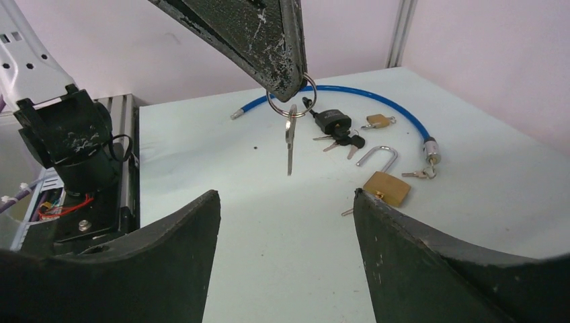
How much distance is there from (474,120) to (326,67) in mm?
393

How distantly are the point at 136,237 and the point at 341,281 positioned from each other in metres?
0.282

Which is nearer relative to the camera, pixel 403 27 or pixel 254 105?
pixel 254 105

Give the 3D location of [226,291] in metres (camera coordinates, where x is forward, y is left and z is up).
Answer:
(0.313, 0.066, -0.139)

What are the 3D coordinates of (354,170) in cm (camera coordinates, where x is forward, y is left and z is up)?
(47.0, -10.9, -1.3)

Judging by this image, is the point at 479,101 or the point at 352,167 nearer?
the point at 352,167

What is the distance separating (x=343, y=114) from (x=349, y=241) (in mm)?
270

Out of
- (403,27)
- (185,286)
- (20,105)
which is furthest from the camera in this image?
(403,27)

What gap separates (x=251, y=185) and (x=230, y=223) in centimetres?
7.6

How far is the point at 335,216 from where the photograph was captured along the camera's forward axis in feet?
1.299

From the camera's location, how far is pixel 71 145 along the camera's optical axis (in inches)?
13.28

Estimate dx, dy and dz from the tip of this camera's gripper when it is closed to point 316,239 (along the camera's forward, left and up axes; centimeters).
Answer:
(21.6, -3.8, -8.0)

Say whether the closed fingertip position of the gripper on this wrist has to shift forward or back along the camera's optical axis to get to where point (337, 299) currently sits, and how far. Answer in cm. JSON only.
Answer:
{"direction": "forward", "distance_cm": 15.8}

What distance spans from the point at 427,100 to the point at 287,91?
644 millimetres

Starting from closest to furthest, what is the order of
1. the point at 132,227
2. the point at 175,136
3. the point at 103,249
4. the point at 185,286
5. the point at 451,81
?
1. the point at 103,249
2. the point at 185,286
3. the point at 132,227
4. the point at 175,136
5. the point at 451,81

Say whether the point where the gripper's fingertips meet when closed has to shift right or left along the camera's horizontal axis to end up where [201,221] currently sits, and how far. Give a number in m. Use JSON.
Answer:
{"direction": "left", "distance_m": 0.034}

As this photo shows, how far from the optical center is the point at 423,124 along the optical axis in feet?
1.903

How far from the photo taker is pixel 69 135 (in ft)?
1.097

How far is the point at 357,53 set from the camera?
81.7 centimetres

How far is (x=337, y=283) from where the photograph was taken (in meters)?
0.320

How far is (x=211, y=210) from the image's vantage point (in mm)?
131

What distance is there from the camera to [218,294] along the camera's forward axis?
0.310 m

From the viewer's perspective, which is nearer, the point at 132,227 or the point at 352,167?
the point at 132,227

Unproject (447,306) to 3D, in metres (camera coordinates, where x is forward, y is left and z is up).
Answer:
(0.064, -0.036, -0.032)

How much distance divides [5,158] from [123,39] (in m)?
0.303

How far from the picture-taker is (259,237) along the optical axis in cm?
36.7

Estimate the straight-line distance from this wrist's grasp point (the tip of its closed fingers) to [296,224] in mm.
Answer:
244
